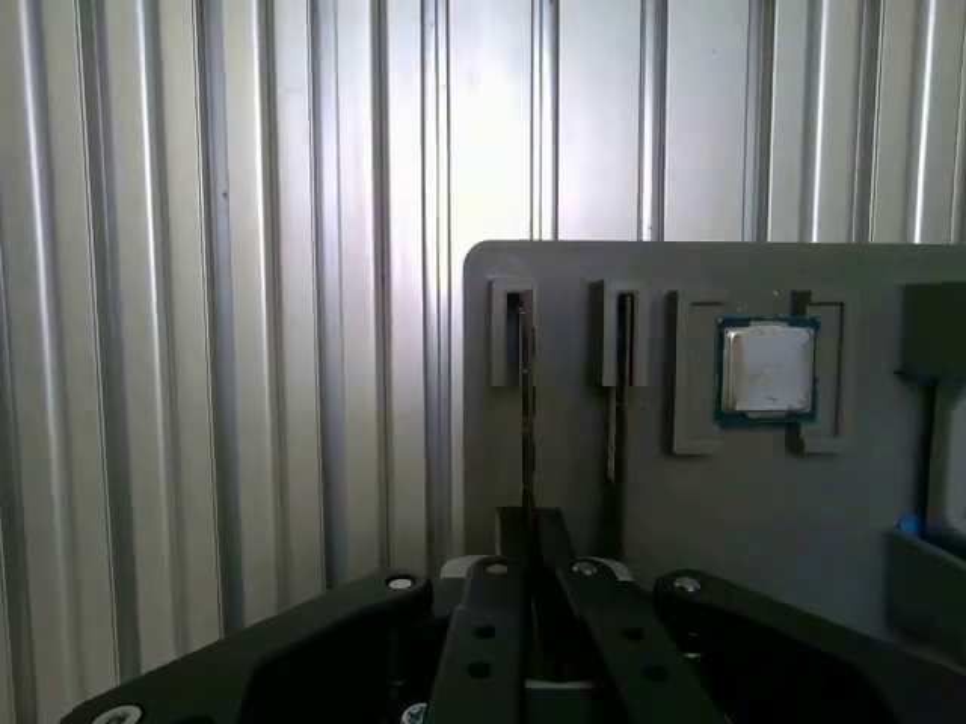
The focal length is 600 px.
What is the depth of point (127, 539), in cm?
22.1
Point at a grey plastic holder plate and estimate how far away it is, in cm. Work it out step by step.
Location: (787, 512)
Edge pixels: (465, 424), (919, 440)
Apparent size = √((919 - 465)² + (440 - 424)²) = 454 px
Actual size ≈ 16.8 cm
Distance from the camera = focal length × actual size / apparent size = 600 × 16.8 / 454 = 22.2 cm
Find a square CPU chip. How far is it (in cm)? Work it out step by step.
Location: (766, 355)
Edge pixels: (767, 319), (767, 423)
Apparent size = 423 - 319 = 104 px
Actual size ≈ 3.6 cm
Distance from the camera = focal length × actual size / apparent size = 600 × 3.6 / 104 = 20.8 cm
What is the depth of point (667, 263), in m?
0.209
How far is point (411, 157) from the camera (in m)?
0.212
